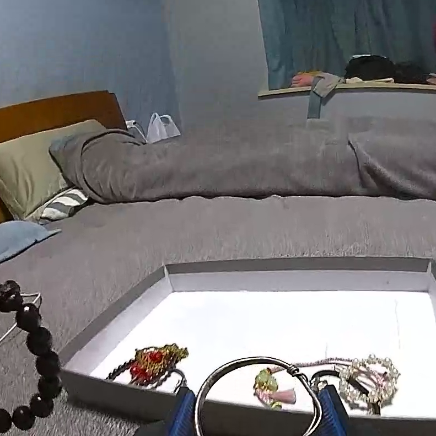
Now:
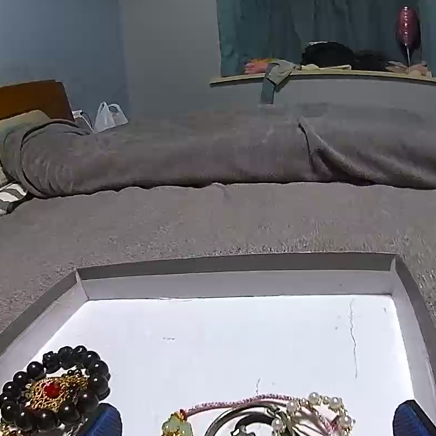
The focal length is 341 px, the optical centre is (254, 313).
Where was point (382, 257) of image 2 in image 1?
[421, 261]
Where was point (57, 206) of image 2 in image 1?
[120, 212]
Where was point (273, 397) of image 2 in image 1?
[338, 360]
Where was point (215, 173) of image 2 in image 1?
[273, 186]
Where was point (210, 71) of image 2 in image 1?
[257, 83]
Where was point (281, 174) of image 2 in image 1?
[333, 188]
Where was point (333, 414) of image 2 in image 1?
[384, 369]
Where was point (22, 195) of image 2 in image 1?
[84, 200]
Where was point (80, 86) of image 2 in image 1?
[130, 97]
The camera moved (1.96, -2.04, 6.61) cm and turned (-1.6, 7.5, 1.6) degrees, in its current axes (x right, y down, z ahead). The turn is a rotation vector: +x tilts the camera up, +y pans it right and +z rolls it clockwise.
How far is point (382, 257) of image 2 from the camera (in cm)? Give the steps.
Same point in image 1: (421, 261)
Lens distortion: too large to triangulate
Estimated depth ≈ 24.0 cm
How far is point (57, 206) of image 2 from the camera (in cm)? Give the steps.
Same point in image 1: (120, 212)
Lens distortion: too large to triangulate
Estimated depth ≈ 75.0 cm
